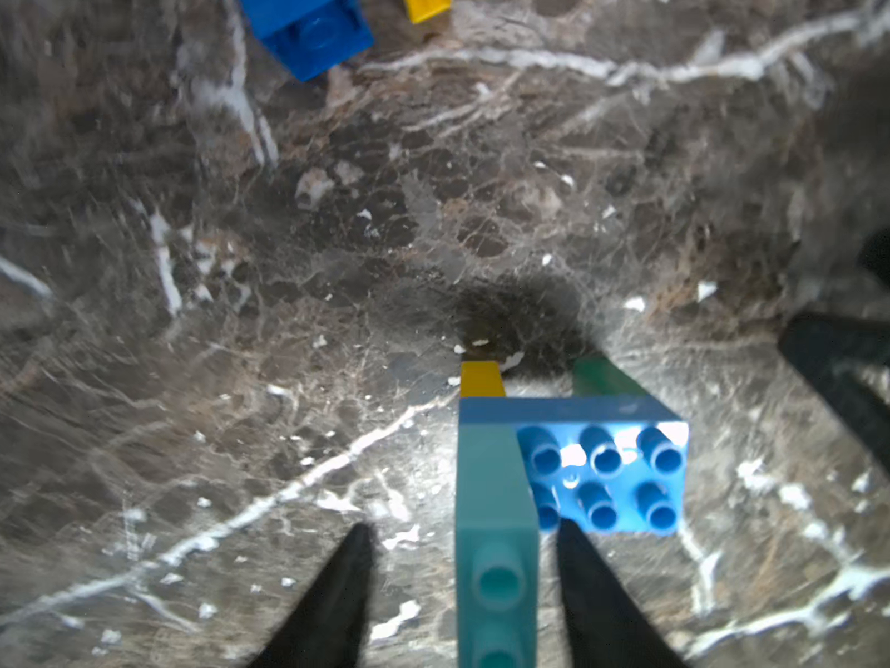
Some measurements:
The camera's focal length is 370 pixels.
The side of the gripper that the light blue brick located at (604, 475) is on is the right.
The teal brick located at (494, 520) is located 0.033 metres from the end effector's fingertips.
In the pointing direction, the distance still to close between the jaws and the light blue brick located at (604, 475) is 0.011 metres.
In the end effector frame, the vertical misalignment between the approach axis and the light blue brick located at (604, 475) is 0.008 metres up.
